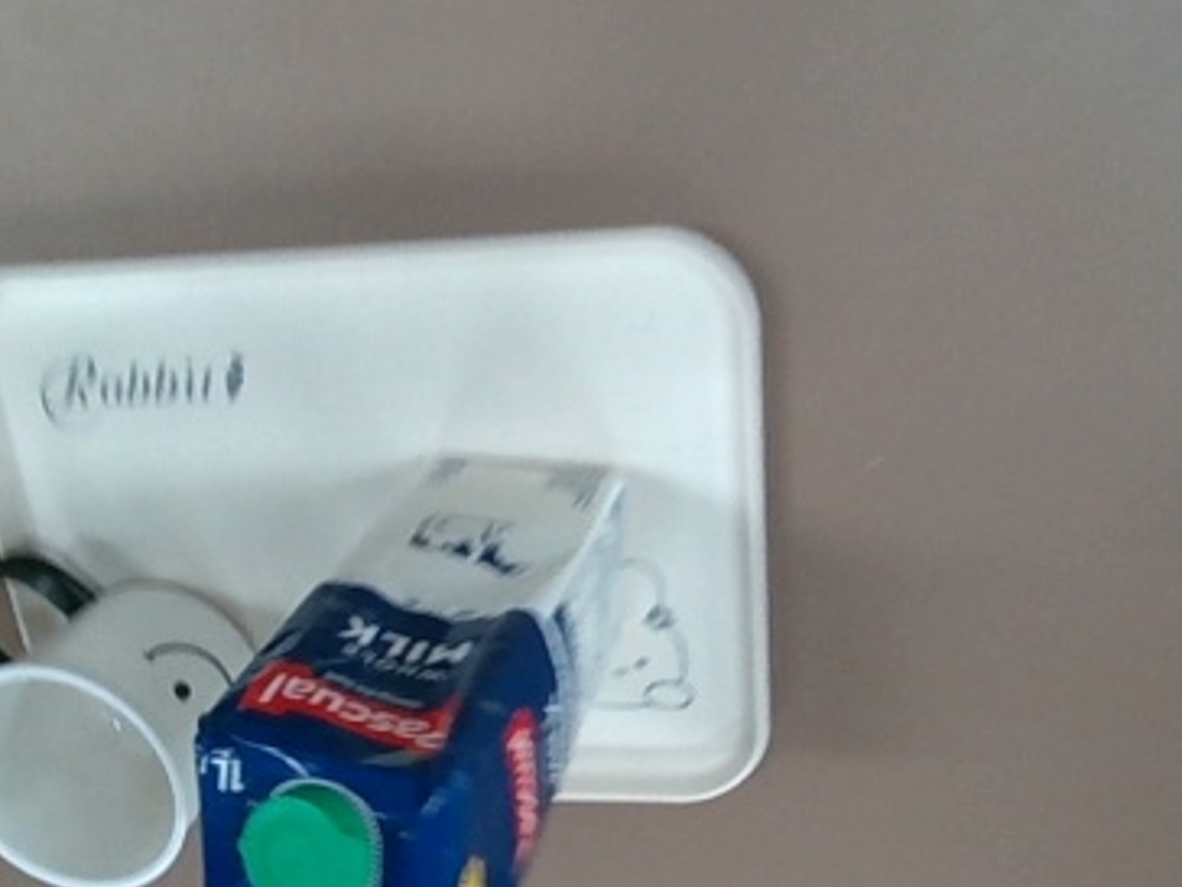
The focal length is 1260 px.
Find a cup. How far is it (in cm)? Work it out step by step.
Position in the image: (66, 742)
Endpoints: (16, 865), (112, 589)
Apparent span = √((112 - 16)² + (865 - 589)²) = 292 px
True span ≈ 11.1 cm
Depth = focal length · true span / apparent span = 1260 · 11.1 / 292 = 47.9 cm
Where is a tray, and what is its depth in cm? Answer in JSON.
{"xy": [196, 424], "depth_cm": 48.4}
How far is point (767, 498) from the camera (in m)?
0.46
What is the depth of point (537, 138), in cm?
42.2
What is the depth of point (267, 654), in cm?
34.1
